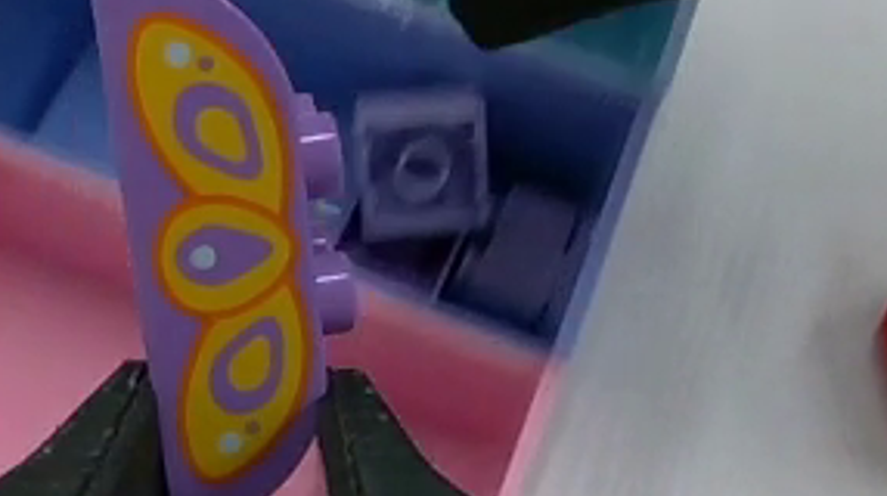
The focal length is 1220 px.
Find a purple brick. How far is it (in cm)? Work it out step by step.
Location: (417, 141)
Opposite edges: (417, 94), (426, 237)
Span in the image = √((426 − 417)² + (237 − 94)²) = 143 px
True span ≈ 3.7 cm
Distance = focal length × true span / span in the image = 1220 × 3.7 / 143 = 31.6 cm
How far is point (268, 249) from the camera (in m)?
0.128
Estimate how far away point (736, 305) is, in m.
0.350
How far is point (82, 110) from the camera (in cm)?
36.4
